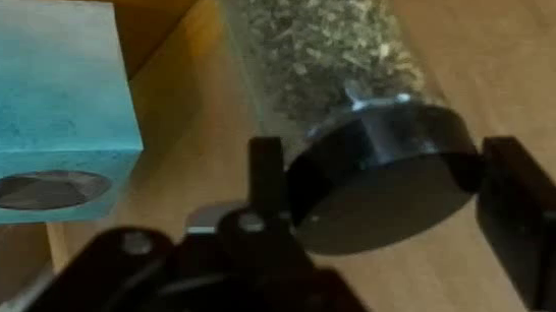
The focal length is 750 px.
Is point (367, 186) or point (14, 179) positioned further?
point (14, 179)

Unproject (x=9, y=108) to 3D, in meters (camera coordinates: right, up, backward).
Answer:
(-0.176, 0.032, -0.483)

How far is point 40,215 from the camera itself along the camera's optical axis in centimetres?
56.4

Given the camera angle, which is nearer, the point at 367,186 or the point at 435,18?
the point at 367,186

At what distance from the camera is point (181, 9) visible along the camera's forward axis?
592 mm

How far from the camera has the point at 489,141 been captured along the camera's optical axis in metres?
0.165

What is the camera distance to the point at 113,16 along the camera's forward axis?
0.558 meters

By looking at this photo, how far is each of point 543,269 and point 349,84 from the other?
2.06 inches

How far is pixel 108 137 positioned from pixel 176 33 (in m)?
0.136

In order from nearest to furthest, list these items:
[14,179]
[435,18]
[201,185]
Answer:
[435,18] < [14,179] < [201,185]

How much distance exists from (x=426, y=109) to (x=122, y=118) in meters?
0.385

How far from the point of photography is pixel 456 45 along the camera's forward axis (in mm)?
407

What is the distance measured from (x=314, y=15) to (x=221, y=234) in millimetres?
66

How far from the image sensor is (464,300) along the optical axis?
0.407 m

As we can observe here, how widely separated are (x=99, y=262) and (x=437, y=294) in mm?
334

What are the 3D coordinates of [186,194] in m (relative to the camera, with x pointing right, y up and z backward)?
(-0.072, -0.030, -0.593)

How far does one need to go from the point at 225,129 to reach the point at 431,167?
41.0cm

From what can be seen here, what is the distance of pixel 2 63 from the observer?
49.7 centimetres

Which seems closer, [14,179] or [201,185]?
[14,179]

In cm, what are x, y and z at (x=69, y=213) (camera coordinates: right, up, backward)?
(-16.0, -4.4, -57.3)

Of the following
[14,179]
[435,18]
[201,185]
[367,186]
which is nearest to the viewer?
[367,186]

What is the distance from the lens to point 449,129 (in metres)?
0.156

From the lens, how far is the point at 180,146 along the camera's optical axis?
598 millimetres
